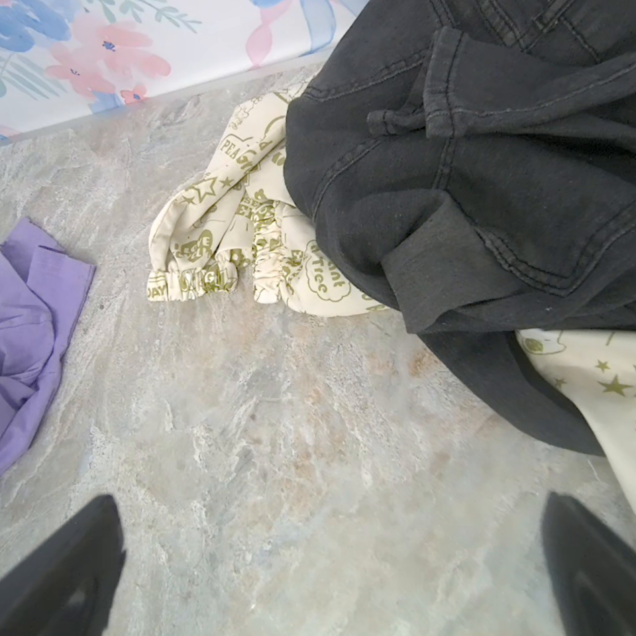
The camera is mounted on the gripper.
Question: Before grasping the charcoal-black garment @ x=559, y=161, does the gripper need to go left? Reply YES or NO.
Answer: NO

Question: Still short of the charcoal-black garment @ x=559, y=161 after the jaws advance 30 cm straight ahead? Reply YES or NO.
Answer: NO

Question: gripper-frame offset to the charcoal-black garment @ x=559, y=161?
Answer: right: 11.8 cm; up: 2.9 cm; forward: 16.3 cm

